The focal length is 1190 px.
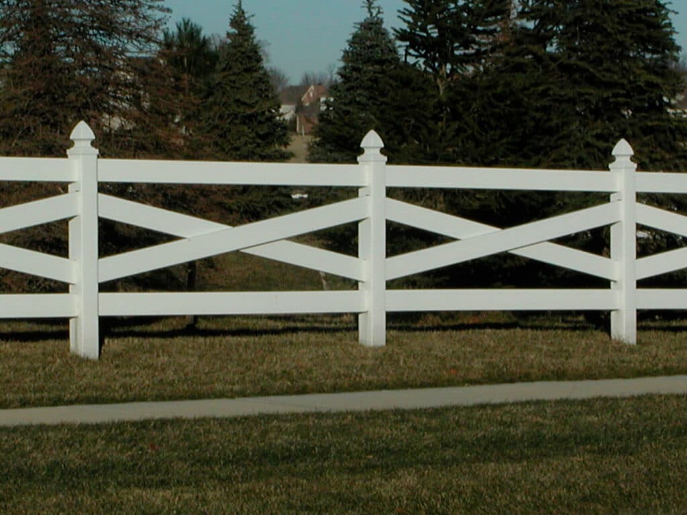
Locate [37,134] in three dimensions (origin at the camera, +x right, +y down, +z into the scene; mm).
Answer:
(-3468, -1397, 13492)

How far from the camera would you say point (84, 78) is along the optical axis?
1366 centimetres

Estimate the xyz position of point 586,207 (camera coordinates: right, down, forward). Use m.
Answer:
(2.87, -0.59, 14.07)

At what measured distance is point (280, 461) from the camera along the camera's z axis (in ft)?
20.4

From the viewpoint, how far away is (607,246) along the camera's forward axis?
584 inches

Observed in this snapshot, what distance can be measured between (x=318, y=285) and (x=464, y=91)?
875 centimetres

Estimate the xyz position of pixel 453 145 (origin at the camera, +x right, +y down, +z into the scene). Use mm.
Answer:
(1336, -1360, 14391)

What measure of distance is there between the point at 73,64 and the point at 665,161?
7302mm

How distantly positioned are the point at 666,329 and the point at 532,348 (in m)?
2.70

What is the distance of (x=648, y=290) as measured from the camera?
1158 centimetres

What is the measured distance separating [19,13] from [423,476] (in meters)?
9.82

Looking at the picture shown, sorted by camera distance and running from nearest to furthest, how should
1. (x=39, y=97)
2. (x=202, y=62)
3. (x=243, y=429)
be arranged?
1. (x=243, y=429)
2. (x=39, y=97)
3. (x=202, y=62)

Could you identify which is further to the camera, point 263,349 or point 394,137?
point 394,137

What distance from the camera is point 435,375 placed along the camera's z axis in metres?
9.38

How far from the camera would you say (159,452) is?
6363 mm

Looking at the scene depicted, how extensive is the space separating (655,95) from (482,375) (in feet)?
22.2

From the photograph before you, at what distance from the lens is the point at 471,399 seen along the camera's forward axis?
27.7 ft

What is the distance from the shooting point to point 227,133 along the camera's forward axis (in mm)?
33250

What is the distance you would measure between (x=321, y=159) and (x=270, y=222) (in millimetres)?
19799

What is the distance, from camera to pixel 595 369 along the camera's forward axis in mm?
9867

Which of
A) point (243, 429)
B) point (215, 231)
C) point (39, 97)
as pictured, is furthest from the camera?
point (39, 97)

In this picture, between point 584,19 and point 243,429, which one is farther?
point 584,19

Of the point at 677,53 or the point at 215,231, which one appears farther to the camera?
the point at 677,53
